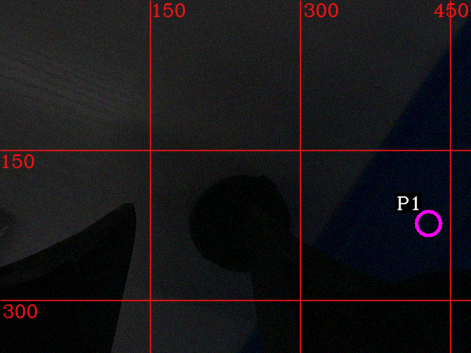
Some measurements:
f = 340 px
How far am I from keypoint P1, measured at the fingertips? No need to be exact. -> 98 millimeters
